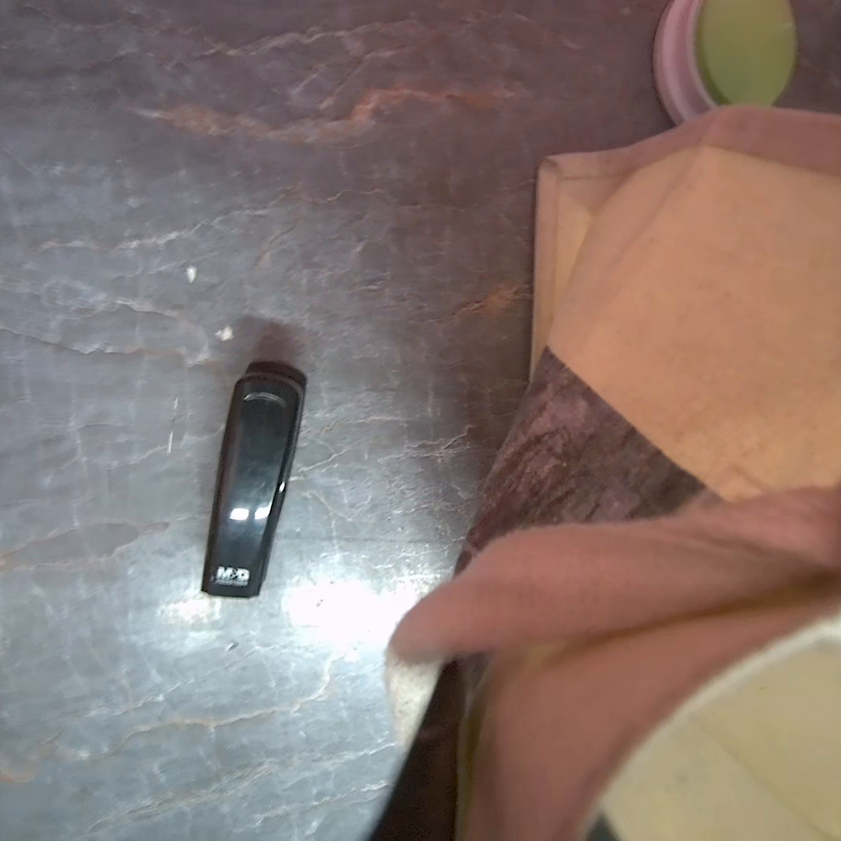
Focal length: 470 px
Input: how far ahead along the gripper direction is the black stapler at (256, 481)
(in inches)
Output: 4.7
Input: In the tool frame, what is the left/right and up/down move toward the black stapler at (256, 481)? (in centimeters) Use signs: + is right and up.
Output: -10.3, -3.2
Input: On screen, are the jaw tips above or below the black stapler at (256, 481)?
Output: below
